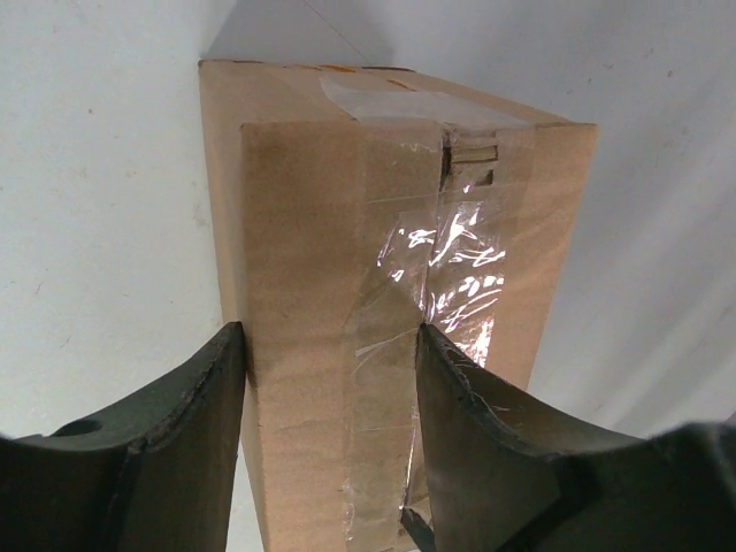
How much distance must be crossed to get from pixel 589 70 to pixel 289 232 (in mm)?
258

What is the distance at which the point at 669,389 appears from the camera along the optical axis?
0.565 meters

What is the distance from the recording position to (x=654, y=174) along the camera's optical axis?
36.9 cm

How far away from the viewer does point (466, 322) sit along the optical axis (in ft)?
0.493

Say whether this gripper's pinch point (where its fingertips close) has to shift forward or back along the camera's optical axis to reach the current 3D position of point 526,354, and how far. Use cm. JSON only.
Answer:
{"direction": "forward", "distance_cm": 2.1}

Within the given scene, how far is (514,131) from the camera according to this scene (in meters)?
0.123

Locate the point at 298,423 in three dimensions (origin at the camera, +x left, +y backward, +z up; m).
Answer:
(0.020, -0.143, -0.043)

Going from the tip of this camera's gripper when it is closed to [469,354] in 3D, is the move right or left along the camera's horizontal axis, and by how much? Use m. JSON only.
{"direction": "right", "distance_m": 0.042}

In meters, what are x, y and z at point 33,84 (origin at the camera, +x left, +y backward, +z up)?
(0.122, -0.172, 0.070)

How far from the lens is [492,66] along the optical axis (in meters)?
0.261

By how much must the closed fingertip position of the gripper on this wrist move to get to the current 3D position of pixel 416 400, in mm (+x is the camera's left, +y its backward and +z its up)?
(-26, -8, -21)

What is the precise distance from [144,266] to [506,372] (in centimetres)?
16.3

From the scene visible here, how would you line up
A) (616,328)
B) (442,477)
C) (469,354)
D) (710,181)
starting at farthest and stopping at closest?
(616,328) > (710,181) > (469,354) > (442,477)

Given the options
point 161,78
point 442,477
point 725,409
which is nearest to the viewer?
point 442,477

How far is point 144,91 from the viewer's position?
0.624 feet

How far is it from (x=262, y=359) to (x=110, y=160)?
0.124 meters

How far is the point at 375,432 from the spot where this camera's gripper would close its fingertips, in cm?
3.5

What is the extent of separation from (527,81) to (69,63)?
22.4 centimetres

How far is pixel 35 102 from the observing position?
17.5 cm

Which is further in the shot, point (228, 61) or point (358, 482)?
point (228, 61)

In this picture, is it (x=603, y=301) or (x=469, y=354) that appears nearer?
(x=469, y=354)

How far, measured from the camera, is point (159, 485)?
2.83 inches

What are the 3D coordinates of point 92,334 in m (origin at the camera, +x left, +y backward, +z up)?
(0.130, -0.225, -0.028)

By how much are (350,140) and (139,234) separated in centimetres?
14.5

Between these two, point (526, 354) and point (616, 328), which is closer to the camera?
point (526, 354)

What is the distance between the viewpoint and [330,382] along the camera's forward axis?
140mm

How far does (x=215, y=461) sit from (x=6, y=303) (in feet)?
0.519
